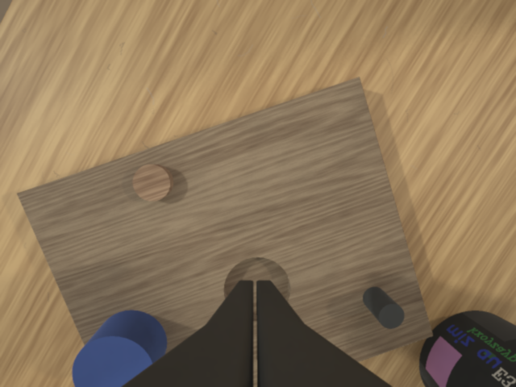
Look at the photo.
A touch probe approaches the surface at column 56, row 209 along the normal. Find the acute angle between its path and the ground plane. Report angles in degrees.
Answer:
90
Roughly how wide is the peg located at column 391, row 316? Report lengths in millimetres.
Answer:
14
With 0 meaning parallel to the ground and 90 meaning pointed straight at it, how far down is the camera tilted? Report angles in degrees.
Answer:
83
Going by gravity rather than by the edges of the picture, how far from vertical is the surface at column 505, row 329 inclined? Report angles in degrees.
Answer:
4
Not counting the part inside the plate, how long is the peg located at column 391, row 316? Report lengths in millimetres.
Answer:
22
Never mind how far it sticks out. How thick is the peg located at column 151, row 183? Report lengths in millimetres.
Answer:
20
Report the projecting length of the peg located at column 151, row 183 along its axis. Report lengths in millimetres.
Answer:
7
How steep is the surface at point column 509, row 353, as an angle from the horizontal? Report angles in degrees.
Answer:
87
